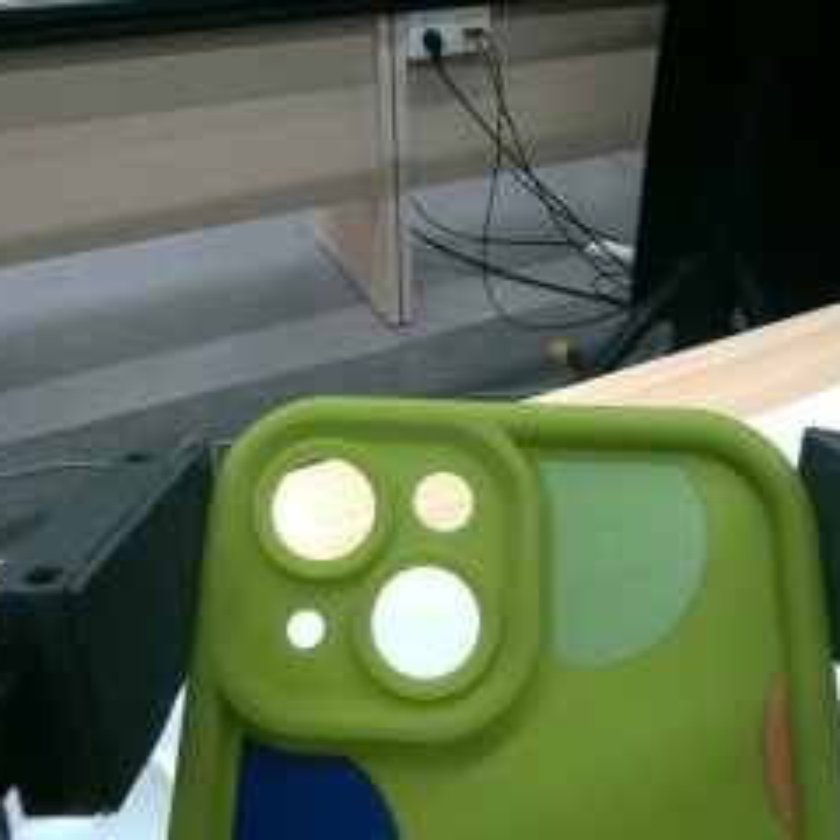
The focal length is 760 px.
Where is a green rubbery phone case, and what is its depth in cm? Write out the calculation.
Position in the image: (516, 652)
Edge pixels: (197, 619), (824, 619)
Size in the image = 824 - 197 = 627 px
Actual size: about 7.1 cm
Depth = focal length * actual size / size in the image = 760 * 7.1 / 627 = 8.6 cm
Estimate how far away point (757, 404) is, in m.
0.494
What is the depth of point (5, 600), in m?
0.063
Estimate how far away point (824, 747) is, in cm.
8.1
